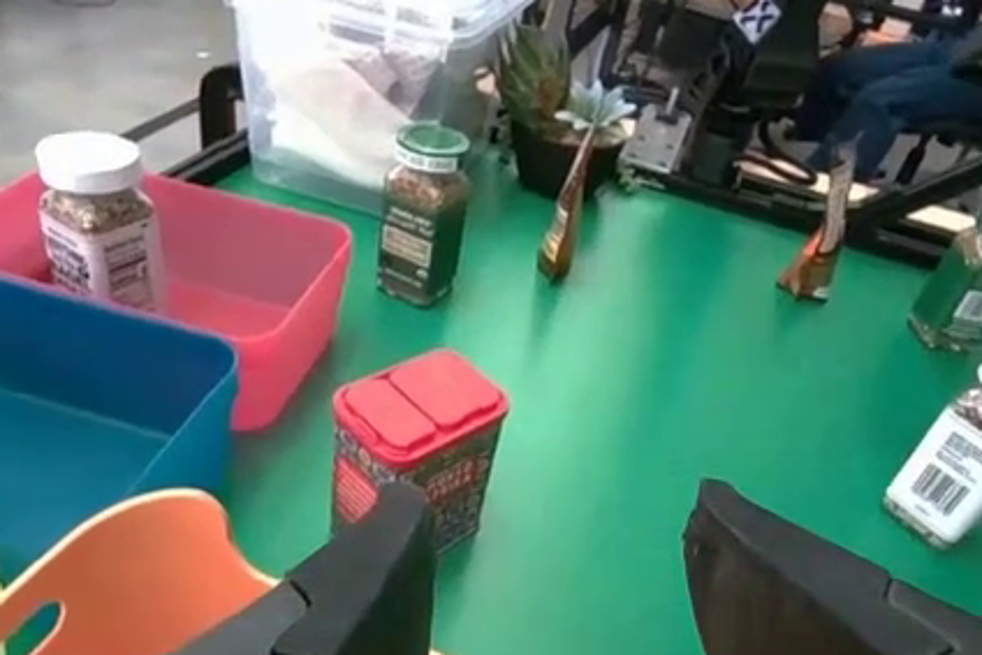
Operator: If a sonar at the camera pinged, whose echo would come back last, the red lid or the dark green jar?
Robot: the dark green jar
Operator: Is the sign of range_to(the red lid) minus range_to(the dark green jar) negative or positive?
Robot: negative
